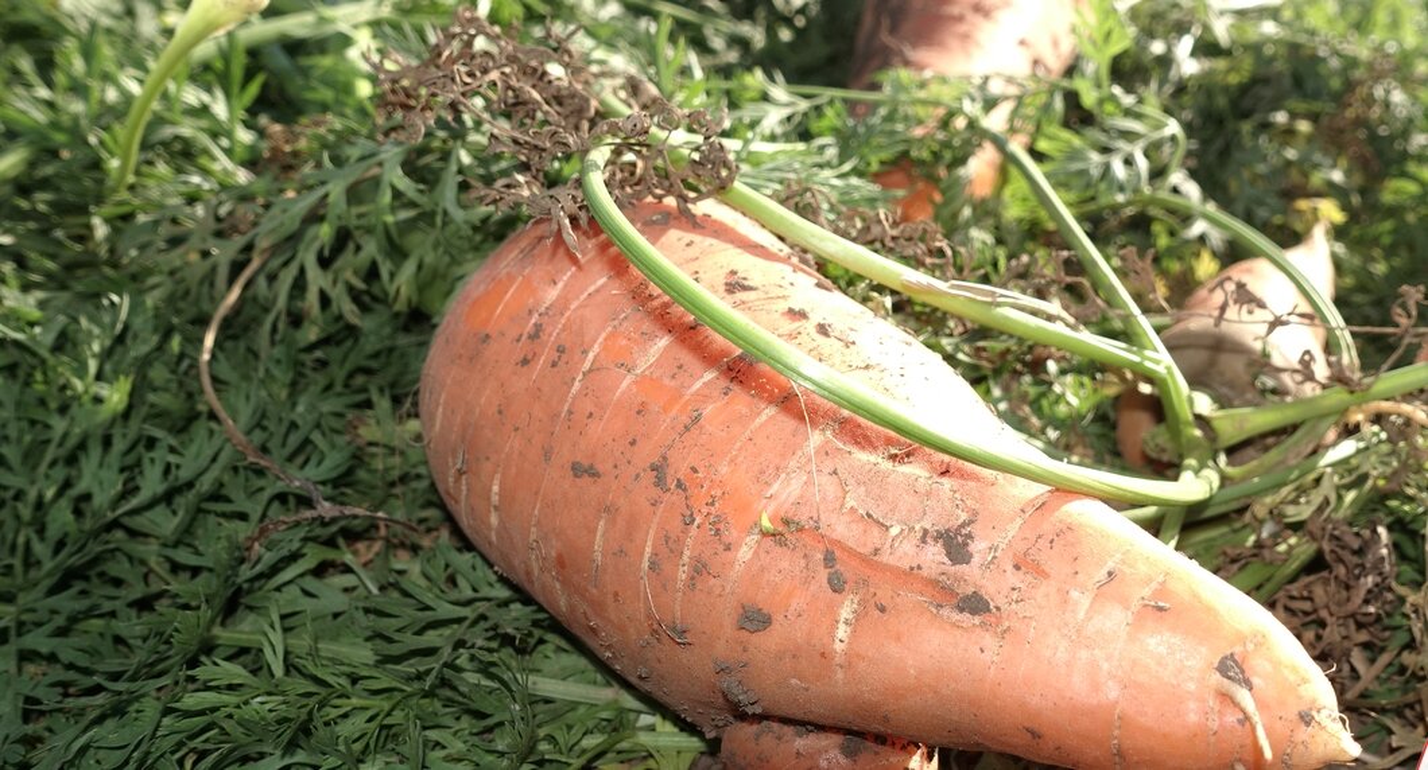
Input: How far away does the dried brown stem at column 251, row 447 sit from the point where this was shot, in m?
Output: The camera is 0.391 m from the dried brown stem at column 251, row 447.
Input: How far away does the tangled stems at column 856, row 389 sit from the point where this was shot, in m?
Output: The camera is 0.309 m from the tangled stems at column 856, row 389.
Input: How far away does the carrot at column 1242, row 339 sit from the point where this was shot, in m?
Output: The camera is 0.394 m from the carrot at column 1242, row 339.
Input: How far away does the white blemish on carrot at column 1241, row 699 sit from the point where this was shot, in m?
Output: The camera is 0.295 m from the white blemish on carrot at column 1241, row 699.
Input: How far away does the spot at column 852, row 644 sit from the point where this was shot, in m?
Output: The camera is 0.315 m from the spot at column 852, row 644.
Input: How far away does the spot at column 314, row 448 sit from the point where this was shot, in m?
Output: The camera is 0.404 m from the spot at column 314, row 448.
